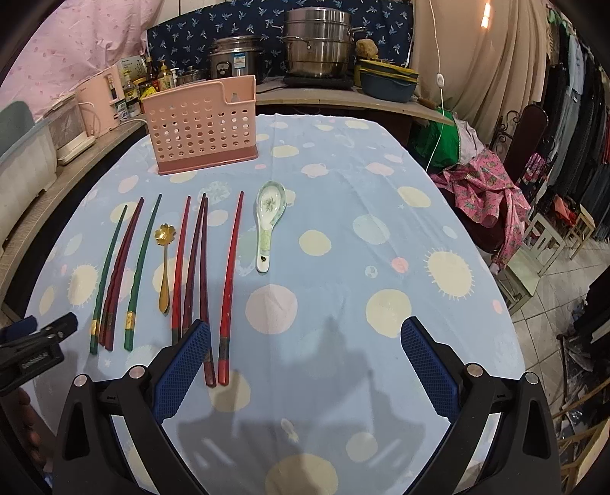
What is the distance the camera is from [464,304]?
20.8cm

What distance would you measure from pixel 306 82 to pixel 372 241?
0.816 metres

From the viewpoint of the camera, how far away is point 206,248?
0.800 feet

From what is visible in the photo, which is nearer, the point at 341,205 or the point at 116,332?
the point at 116,332

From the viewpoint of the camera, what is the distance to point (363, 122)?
548mm

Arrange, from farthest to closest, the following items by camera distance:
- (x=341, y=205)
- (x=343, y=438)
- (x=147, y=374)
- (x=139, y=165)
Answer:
1. (x=139, y=165)
2. (x=341, y=205)
3. (x=343, y=438)
4. (x=147, y=374)

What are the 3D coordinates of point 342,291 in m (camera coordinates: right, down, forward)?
(0.033, 0.033, 0.216)

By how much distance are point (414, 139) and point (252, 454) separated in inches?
42.85

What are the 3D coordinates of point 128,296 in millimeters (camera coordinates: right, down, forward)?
(-191, 43, 198)

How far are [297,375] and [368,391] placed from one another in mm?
58

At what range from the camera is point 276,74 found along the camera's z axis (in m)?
1.015

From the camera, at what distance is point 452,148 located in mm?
775

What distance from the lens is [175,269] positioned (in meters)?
0.219

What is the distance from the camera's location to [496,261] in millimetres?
751

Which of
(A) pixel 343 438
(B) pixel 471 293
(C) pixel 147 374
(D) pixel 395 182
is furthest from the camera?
(D) pixel 395 182

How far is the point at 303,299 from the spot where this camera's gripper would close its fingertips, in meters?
0.081

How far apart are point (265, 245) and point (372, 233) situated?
12.2cm

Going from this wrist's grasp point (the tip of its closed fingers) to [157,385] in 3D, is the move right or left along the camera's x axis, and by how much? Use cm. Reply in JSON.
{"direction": "left", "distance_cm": 5.1}

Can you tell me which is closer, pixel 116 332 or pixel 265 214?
pixel 116 332

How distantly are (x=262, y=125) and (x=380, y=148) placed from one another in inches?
11.06

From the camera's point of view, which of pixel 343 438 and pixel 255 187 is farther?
pixel 255 187

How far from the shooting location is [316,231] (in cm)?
26.5

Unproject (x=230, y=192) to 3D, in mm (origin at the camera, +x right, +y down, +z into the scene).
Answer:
(-106, -88, 309)

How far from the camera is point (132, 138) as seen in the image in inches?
19.99

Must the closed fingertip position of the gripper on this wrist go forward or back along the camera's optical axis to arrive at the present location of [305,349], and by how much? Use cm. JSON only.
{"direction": "forward", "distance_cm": 5.2}

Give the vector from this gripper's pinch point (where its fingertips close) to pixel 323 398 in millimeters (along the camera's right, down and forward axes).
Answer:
(11, 71, 25)

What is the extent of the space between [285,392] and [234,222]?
0.640 feet
